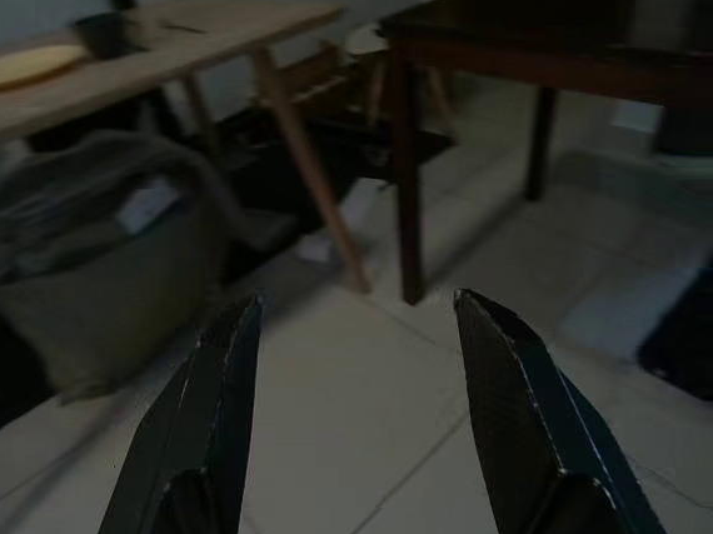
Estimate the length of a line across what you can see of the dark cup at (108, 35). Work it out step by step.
Physical span ≈ 7.2 cm
Edge pixels: (82, 41), (126, 32)
Apparent span = √((126 − 82)² + (41 − 32)²) = 45 px
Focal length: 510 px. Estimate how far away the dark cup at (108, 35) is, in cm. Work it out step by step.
Distance from the camera = focal length × physical span / apparent span = 510 × 7.2 / 45 = 81.6 cm
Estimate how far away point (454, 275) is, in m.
1.306
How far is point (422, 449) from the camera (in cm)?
93.2
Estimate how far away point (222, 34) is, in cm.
89.1
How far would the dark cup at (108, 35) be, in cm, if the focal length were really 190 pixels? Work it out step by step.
Distance from the camera = focal length × physical span / apparent span = 190 × 7.2 / 45 = 30.4 cm
